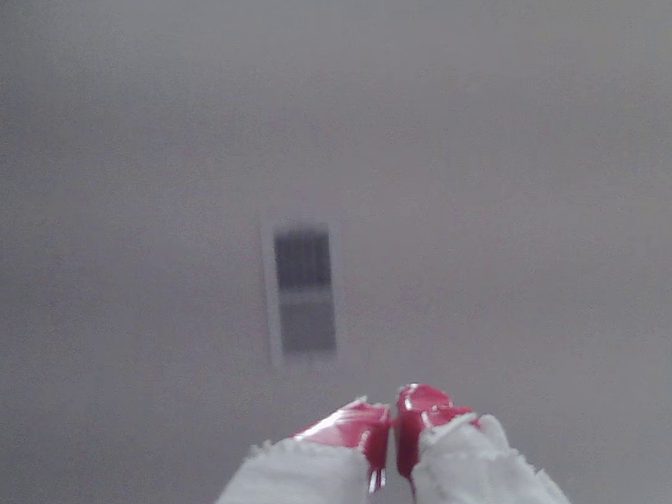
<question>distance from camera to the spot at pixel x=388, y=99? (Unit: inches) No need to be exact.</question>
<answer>39</answer>
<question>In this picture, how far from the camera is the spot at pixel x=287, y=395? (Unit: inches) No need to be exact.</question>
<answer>41</answer>
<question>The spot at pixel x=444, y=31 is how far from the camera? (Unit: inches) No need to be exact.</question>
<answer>38</answer>
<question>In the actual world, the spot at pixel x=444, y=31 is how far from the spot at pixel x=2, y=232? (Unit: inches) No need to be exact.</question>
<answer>27</answer>
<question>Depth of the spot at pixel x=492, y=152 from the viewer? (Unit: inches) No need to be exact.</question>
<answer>39</answer>
